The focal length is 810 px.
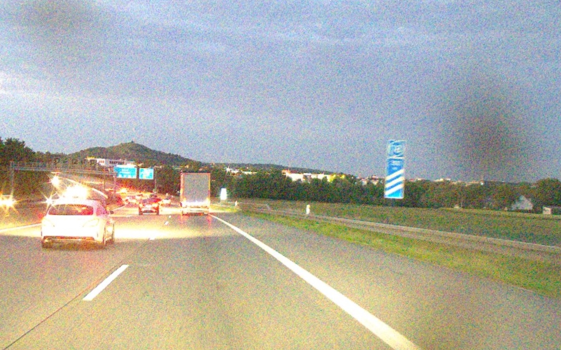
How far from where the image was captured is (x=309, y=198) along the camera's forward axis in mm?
47206

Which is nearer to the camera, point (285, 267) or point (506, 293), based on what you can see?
point (506, 293)

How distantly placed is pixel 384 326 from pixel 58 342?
154 inches

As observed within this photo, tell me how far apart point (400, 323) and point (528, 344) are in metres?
1.78

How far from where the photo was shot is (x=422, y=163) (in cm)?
3173

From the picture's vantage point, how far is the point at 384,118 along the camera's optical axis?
105 ft

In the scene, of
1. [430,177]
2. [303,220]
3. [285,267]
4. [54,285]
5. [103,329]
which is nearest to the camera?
[103,329]

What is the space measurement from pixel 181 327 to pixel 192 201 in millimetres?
63521

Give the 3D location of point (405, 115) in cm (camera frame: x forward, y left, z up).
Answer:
(3191, -487, 222)

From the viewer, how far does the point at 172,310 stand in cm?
1102

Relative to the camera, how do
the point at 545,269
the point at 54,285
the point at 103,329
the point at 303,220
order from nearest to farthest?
the point at 103,329, the point at 54,285, the point at 545,269, the point at 303,220

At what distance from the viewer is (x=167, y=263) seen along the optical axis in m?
19.0

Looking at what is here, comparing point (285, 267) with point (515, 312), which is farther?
point (285, 267)

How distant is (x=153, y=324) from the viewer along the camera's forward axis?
387 inches

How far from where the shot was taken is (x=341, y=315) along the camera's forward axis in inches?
427

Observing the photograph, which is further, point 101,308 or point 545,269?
point 545,269

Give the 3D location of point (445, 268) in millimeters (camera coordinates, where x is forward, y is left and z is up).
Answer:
(18805, -3795, -2054)

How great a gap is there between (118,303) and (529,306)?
6084 millimetres

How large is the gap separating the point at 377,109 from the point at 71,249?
44.9ft

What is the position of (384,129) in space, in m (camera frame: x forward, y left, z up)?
(32.01, -4.05, 1.69)

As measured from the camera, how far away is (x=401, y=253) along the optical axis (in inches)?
934

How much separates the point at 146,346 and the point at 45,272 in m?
8.45

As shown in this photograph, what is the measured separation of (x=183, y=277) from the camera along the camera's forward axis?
1571 cm
